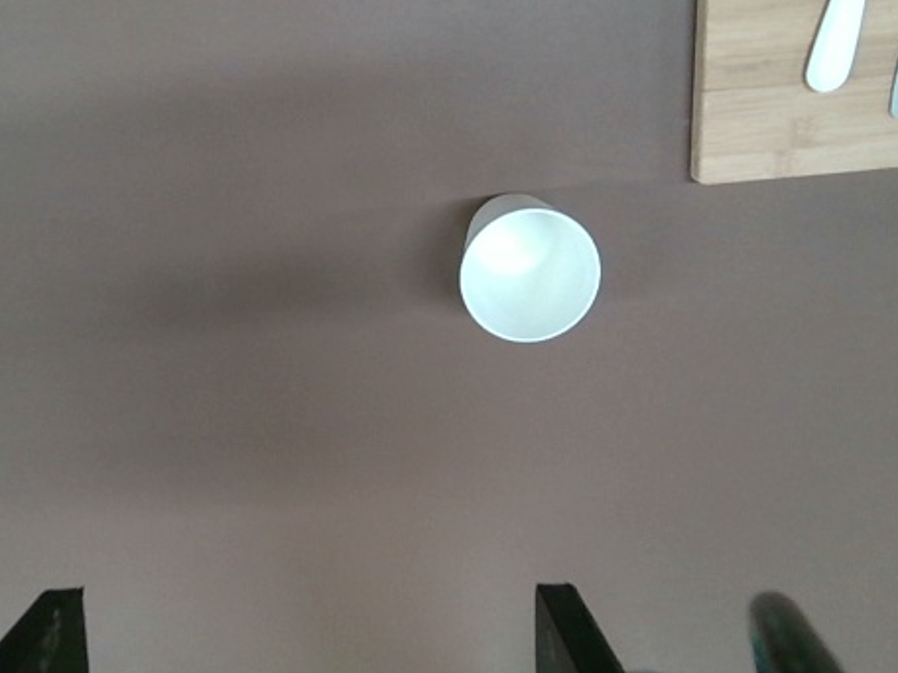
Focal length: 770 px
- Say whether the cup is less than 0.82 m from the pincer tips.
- Yes
